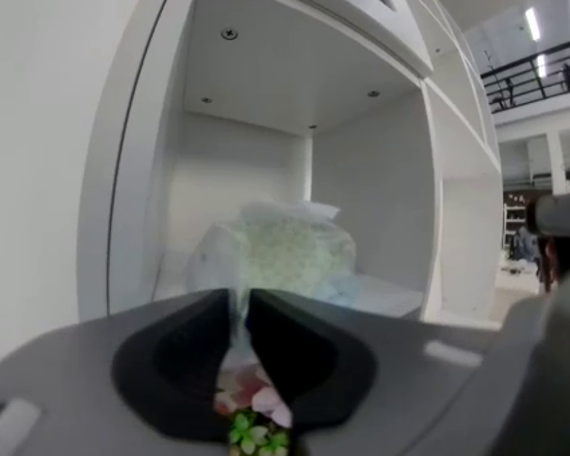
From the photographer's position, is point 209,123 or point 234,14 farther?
point 209,123

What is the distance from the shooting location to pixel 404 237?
23.7 centimetres

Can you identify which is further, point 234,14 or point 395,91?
point 395,91

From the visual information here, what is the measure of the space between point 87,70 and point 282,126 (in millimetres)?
350

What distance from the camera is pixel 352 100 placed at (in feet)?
0.78

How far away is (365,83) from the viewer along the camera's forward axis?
19.9 cm

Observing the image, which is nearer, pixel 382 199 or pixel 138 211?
pixel 138 211

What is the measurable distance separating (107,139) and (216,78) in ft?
0.61

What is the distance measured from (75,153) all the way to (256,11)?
0.30 m

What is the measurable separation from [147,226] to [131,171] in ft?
0.09

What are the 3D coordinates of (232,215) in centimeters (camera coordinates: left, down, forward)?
(8.9, -1.9, 33.5)

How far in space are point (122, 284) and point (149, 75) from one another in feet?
0.33

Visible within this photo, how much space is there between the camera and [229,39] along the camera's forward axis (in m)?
0.13

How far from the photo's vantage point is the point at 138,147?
67 millimetres

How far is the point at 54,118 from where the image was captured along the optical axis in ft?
0.47

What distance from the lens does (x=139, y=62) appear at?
59mm

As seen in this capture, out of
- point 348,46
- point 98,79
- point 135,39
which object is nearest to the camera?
point 135,39

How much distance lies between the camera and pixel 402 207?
0.24 m

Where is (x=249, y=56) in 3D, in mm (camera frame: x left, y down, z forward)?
(27, -169, 155)

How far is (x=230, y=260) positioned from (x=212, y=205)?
22.1cm

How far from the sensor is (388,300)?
220 mm

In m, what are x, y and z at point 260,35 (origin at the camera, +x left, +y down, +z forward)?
(0.012, -0.166, 0.127)

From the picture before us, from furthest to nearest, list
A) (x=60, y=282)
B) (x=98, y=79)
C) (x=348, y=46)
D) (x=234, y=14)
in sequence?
(x=60, y=282), (x=98, y=79), (x=348, y=46), (x=234, y=14)
